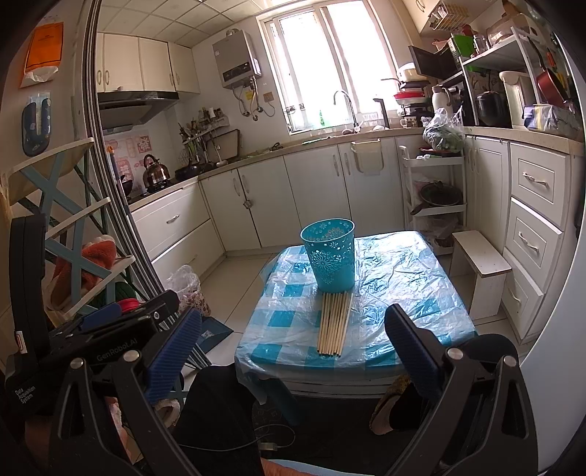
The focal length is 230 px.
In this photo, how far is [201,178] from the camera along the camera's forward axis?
5.425 feet

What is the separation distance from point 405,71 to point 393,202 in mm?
1034

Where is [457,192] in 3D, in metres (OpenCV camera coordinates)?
(0.974, -0.316, 1.054)

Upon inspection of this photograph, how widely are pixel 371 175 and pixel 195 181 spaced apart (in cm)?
131.2

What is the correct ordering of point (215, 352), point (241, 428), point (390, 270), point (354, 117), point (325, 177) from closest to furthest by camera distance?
1. point (241, 428)
2. point (390, 270)
3. point (215, 352)
4. point (325, 177)
5. point (354, 117)

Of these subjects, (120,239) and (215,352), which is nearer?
(120,239)

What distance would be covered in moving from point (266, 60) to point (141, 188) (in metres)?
1.622

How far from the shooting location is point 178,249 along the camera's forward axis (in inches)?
56.71

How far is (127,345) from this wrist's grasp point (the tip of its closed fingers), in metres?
0.105

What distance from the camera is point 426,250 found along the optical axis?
59.8cm

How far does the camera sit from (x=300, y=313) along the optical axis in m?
0.514

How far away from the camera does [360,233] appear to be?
5.039ft

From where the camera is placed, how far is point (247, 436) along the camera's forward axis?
27.8 cm

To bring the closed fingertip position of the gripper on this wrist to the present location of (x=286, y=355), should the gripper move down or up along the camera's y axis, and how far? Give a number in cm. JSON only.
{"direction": "down", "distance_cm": 17.7}

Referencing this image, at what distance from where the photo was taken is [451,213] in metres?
1.108

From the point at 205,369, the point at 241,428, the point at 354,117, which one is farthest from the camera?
the point at 354,117

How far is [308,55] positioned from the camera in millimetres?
1495

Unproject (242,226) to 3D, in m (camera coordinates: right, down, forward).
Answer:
(-0.404, -0.152, 1.765)

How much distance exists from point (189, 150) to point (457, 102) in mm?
2315

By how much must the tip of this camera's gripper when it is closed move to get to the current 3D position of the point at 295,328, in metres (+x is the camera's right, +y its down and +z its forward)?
(0.003, 0.146, 0.343)

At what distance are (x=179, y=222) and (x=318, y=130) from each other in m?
1.369

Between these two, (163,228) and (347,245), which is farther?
(163,228)

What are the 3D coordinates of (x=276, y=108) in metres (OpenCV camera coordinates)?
(-0.152, -1.225, 1.748)

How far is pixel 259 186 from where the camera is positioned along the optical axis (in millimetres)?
1570

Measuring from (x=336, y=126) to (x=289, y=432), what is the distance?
2045 millimetres

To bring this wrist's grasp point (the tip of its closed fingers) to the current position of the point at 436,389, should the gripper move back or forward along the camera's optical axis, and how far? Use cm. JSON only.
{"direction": "back", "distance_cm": 7.0}

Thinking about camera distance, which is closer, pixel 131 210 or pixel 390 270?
pixel 390 270
